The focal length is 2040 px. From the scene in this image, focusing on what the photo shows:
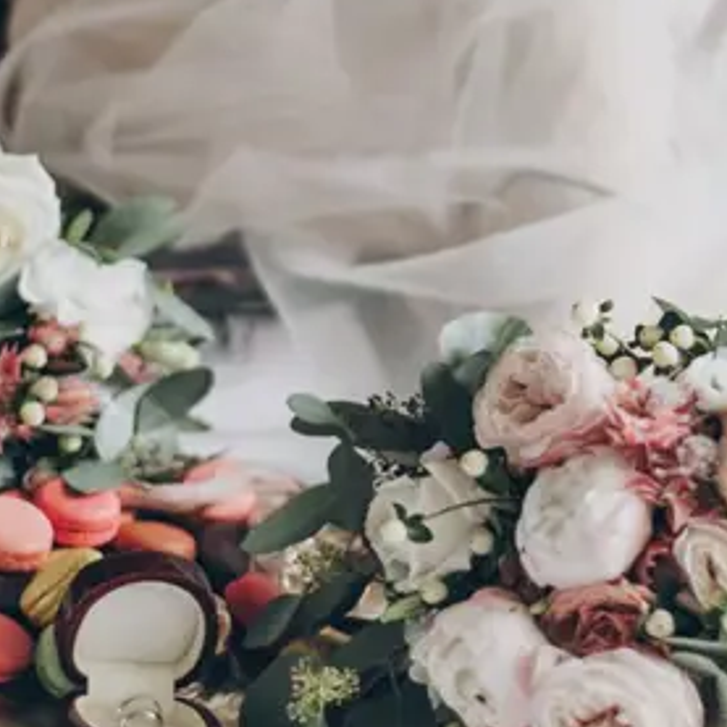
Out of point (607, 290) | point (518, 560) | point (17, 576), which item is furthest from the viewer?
point (607, 290)

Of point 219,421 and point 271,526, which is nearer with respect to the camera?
point 271,526

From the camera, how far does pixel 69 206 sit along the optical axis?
1.21m

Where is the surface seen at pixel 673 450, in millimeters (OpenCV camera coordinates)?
(106, 30, 698)

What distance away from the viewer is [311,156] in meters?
1.17

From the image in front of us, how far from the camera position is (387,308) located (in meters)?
1.13

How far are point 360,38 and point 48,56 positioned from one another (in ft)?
0.66

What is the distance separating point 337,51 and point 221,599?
42cm

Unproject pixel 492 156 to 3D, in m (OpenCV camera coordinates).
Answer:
(0.07, -0.11, 1.10)

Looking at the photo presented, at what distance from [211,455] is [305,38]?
0.92ft

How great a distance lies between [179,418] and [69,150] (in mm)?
316

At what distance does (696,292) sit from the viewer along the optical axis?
1.06 meters

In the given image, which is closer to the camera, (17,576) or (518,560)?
(518,560)

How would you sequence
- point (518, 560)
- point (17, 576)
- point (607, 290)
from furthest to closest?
point (607, 290) > point (17, 576) > point (518, 560)

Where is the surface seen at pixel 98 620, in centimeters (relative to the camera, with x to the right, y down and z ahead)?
(-11, 10, 83)

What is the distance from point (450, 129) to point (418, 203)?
0.15 ft

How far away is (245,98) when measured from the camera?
118 cm

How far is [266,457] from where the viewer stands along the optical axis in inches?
40.7

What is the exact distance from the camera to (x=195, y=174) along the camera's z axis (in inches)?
47.2

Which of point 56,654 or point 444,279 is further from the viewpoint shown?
point 444,279

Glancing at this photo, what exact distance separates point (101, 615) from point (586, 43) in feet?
1.40

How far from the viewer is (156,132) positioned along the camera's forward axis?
121cm

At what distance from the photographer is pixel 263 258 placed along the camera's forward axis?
115 centimetres
